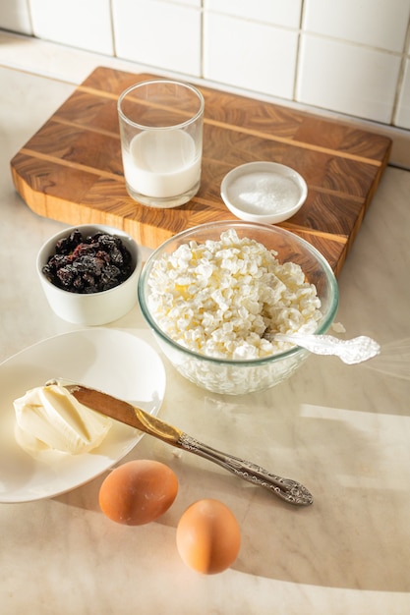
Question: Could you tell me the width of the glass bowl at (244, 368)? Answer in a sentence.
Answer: The glass bowl at (244, 368) is approximately 147 mm in width.

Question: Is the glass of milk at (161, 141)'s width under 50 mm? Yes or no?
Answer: no

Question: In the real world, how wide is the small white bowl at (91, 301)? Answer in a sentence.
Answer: The estimated width of the small white bowl at (91, 301) is 88 mm.

